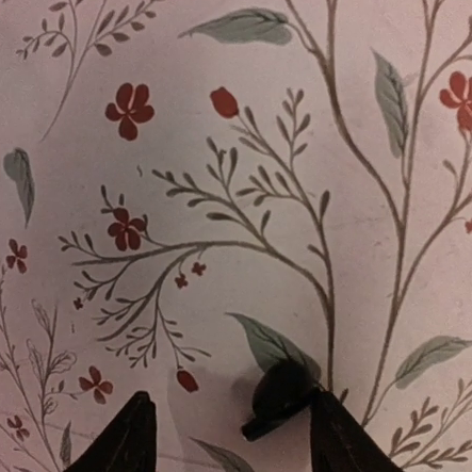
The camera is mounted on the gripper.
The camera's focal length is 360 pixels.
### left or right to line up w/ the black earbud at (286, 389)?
Right

